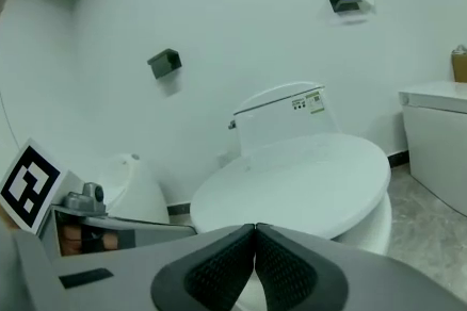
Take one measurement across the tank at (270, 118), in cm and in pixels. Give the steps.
Actual size ≈ 34.9 cm
Edge pixels: (235, 127), (325, 105)
Size in pixels = √((325 − 235)² + (127 − 105)²) = 93 px
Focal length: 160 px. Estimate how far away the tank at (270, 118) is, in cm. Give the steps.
Distance from the camera = focal length × actual size ÷ size in pixels = 160 × 34.9 ÷ 93 = 60.0 cm
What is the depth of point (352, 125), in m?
0.867
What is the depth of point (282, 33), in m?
0.804
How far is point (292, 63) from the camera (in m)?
0.837
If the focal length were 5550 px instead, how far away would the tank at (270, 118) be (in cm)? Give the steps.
Distance from the camera = focal length × actual size ÷ size in pixels = 5550 × 34.9 ÷ 93 = 2082.7 cm
